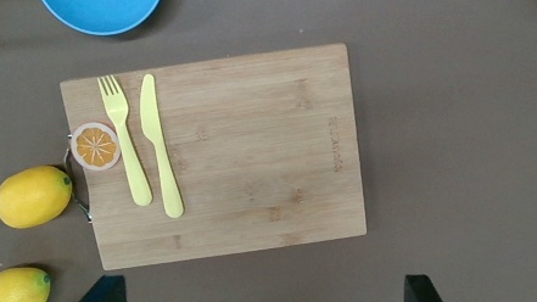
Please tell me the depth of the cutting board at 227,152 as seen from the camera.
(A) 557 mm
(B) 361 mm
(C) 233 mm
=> A
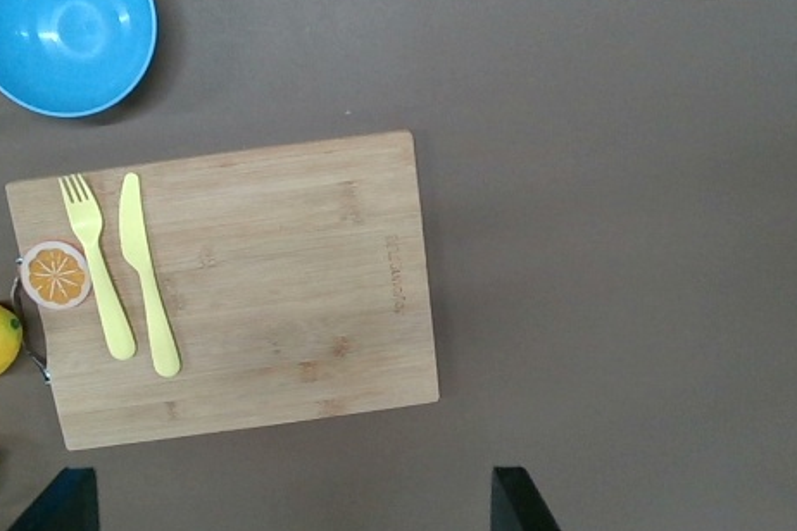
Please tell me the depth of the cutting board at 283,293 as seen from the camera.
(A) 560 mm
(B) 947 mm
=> A
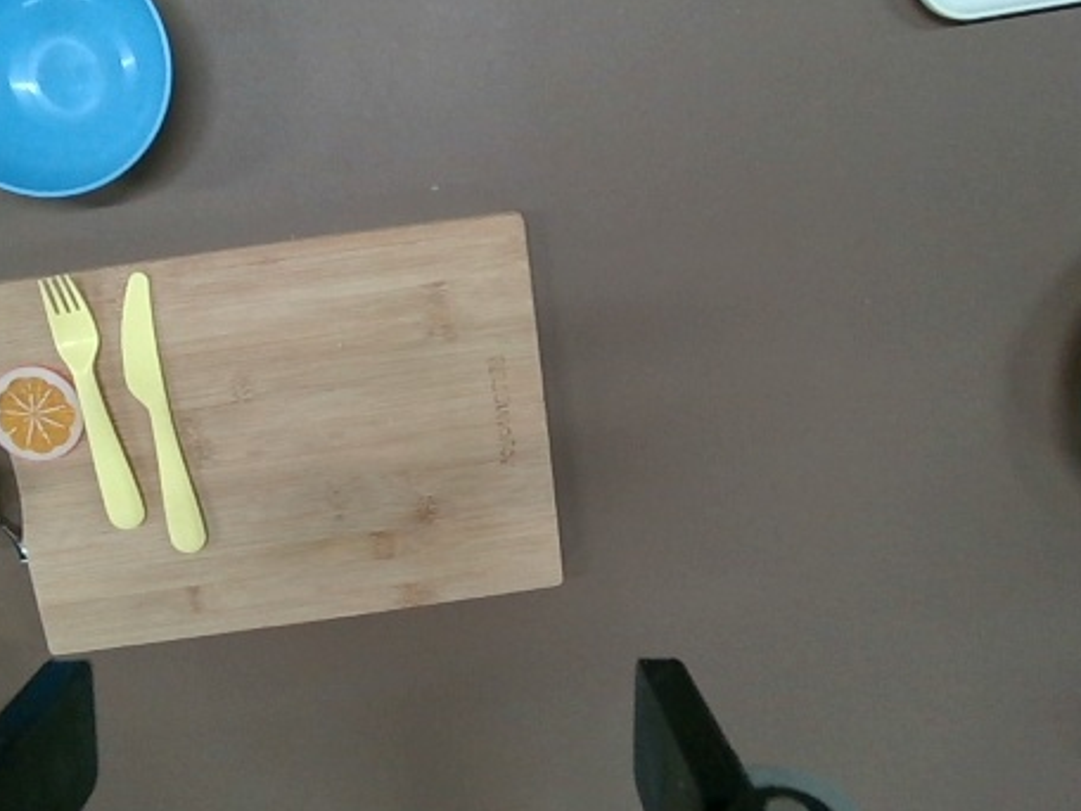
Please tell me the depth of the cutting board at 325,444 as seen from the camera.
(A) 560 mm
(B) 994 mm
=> A
